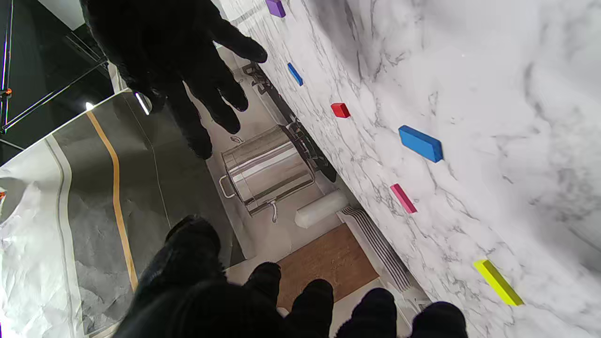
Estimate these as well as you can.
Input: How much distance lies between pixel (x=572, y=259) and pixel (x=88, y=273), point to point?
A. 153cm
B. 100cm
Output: B. 100cm
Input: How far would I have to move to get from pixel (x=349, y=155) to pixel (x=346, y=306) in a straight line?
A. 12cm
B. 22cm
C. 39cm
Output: C. 39cm
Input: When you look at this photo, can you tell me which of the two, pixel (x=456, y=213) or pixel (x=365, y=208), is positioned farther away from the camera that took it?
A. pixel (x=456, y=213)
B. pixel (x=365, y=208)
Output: B. pixel (x=365, y=208)
